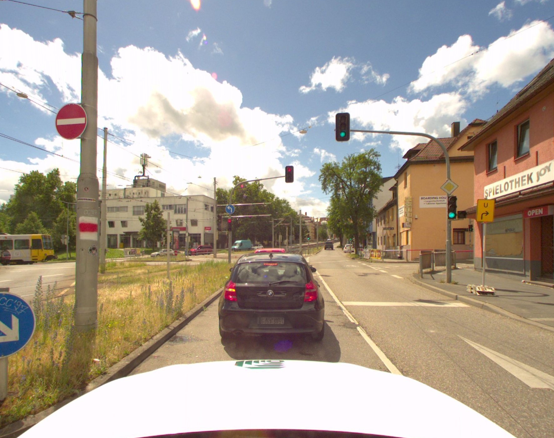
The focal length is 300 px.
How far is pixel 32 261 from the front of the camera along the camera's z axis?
106 feet

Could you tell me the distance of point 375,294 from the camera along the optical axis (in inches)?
375

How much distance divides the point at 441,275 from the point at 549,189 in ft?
17.4

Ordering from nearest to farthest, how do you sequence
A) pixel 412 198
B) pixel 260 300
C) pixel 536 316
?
pixel 260 300 → pixel 536 316 → pixel 412 198

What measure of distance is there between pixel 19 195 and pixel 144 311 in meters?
79.5

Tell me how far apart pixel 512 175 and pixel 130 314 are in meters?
13.1

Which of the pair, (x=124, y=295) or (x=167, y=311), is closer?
(x=167, y=311)

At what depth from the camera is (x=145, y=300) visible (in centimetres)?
733

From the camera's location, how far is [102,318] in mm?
4882

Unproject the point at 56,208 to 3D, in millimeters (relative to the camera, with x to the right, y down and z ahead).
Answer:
(-49278, -2258, 64412)

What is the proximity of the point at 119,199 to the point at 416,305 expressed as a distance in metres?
77.9

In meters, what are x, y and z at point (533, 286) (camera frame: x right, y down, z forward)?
(8.51, 2.26, 10.67)

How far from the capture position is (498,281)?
39.6ft

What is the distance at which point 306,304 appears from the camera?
4.45 metres

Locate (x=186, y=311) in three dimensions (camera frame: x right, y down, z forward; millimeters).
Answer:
(-2009, 1999, 6380)

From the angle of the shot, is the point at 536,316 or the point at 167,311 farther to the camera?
the point at 536,316

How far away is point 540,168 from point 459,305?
217 inches

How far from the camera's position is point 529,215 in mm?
11621

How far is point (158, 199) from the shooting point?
2784 inches

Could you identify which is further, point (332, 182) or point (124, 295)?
point (332, 182)

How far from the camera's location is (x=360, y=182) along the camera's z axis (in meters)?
36.1

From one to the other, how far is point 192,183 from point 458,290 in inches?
696

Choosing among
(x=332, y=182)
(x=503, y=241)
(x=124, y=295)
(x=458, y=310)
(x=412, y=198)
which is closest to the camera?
(x=458, y=310)
